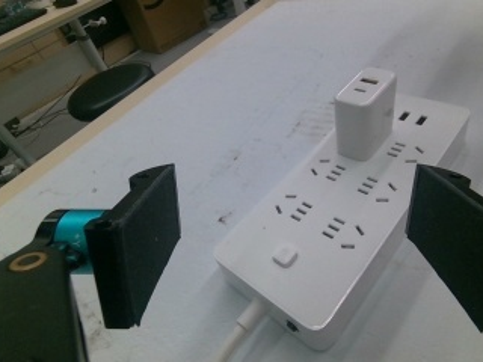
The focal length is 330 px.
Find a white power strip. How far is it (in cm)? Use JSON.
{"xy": [302, 255], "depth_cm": 19.7}
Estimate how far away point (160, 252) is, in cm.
9.0
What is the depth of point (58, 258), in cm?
6.4
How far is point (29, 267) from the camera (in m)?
0.062
